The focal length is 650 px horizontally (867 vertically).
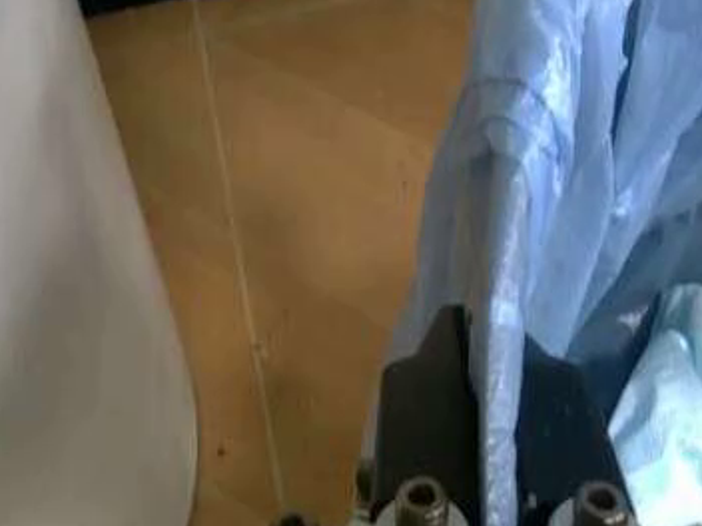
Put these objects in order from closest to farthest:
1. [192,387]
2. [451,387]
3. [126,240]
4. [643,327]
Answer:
[451,387]
[643,327]
[126,240]
[192,387]

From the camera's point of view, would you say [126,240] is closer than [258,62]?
Yes

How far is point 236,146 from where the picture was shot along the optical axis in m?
0.65

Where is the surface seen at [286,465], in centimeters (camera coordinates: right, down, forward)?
(-4.9, 11.8, 50.3)

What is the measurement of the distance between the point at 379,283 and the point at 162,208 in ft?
0.67

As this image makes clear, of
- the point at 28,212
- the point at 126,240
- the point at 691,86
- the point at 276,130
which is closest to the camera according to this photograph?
the point at 691,86

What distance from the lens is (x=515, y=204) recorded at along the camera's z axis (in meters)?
0.10

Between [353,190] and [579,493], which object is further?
[353,190]

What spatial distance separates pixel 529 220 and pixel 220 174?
0.55 meters

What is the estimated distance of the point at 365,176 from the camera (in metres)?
0.64

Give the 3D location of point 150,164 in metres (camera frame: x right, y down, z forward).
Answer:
(-0.184, -0.067, 0.638)

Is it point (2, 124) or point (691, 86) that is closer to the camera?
point (691, 86)

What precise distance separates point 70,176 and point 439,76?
0.45 m

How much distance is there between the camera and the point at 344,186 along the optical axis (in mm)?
632

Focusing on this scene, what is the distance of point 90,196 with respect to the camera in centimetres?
35.3

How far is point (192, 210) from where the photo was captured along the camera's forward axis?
61.5 cm

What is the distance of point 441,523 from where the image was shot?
8.8 cm

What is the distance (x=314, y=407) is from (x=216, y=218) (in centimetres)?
17.2

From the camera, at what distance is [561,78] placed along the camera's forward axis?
0.11m

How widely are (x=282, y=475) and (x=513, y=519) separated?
0.43m

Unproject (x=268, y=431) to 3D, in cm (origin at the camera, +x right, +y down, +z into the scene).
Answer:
(-6.4, 10.1, 51.7)

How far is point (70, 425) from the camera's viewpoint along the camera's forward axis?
0.34 meters

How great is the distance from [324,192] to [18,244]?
0.36 meters
